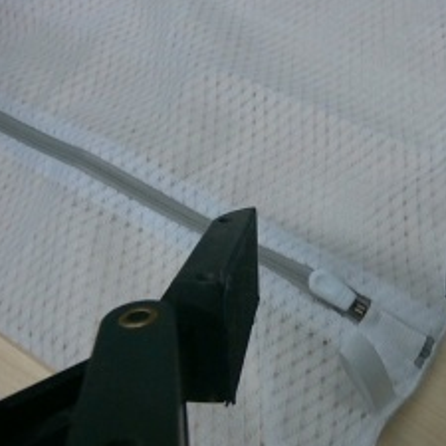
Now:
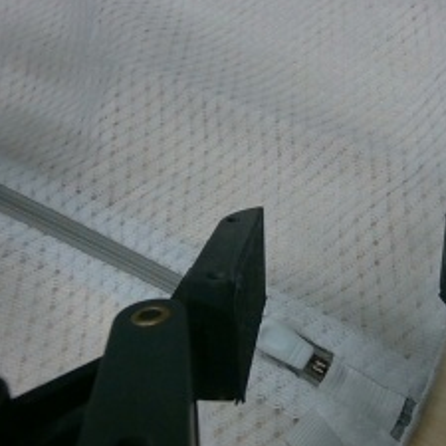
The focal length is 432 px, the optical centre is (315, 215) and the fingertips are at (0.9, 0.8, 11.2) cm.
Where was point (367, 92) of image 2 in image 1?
[402, 95]
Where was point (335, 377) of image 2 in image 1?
[372, 318]
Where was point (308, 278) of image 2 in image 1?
[350, 243]
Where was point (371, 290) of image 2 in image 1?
[401, 255]
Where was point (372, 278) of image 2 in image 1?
[402, 246]
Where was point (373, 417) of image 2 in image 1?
[401, 349]
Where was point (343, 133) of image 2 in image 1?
[381, 129]
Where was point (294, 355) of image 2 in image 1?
[340, 299]
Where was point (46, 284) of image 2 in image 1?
[132, 239]
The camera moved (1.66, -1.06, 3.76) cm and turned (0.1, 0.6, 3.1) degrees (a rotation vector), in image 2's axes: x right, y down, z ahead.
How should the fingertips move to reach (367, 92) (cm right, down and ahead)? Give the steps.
Match in image 1: (402, 95)
Lens distortion: small
Without the rotation = (402, 95) rotated by (-0.1, -0.6, -3.1) degrees = (391, 92)
Shift in x = 391 - 367 = 24 px
Pixels from centre = 391 - 315 = 76 px
Depth = (focal length × move right - pixels from centre × move ahead) / shift = (432 × 1.66 - 76 × 3.76) / 24 = (717.12 - 285.76) / 24 = 431.36 / 24 = 18.0 cm
Right of the camera = (x - centre x) × depth / focal length = (367 - 315) × 18.0 / 432 = 2.2 cm
Down from the camera = (y - centre y) × depth / focal length = (92 - 215) × 18.0 / 432 = -5.1 cm
From the fingertips = (right, down, depth) - fingertips = (2.2, -5.1, 18.0) - (0.9, 0.8, 11.2) = (1.3, -5.9, 6.8) cm
Between the fingers? no
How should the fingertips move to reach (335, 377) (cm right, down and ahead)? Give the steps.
Match in image 1: (372, 318)
Lens distortion: small
Without the rotation = (372, 318) rotated by (-0.1, -0.6, -3.1) degrees = (373, 316)
Shift in y = 316 - 377 = -61 px
Pixels from centre = 316 - 215 = 101 px
Depth = (focal length × move down - pixels from centre × move ahead) / shift = (432 × (-1.06) - 101 × 3.76) / (-61) = (-457.92 - 379.76) / (-61) = -837.68 / (-61) = 13.7 cm
Right of the camera = (x - centre x) × depth / focal length = (335 - 315) × 13.7 / 432 = 0.6 cm
Down from the camera = (y - centre y) × depth / focal length = (377 - 215) × 13.7 / 432 = 5.1 cm
From the fingertips = (right, down, depth) - fingertips = (0.6, 5.1, 13.7) - (0.9, 0.8, 11.2) = (-0.3, 4.3, 2.5) cm
Between the fingers? no
